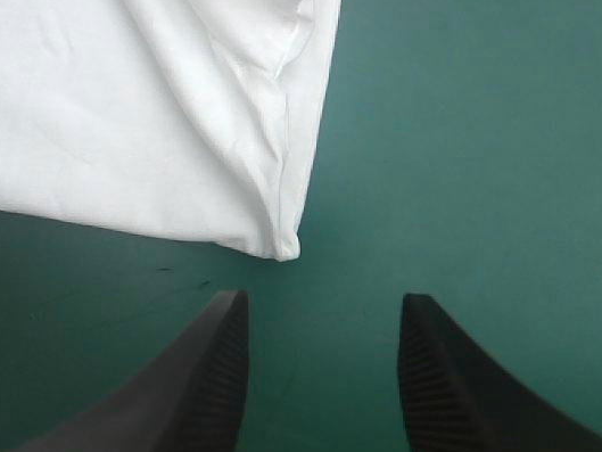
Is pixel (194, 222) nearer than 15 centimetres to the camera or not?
No

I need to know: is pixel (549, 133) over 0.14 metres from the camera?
Yes

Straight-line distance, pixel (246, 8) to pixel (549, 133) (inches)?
Approximately 6.2 inches

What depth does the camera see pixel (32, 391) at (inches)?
Approximately 10.3 inches

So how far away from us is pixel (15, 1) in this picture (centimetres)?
Approximately 23.9 centimetres

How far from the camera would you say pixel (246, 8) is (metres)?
Approximately 0.247 metres

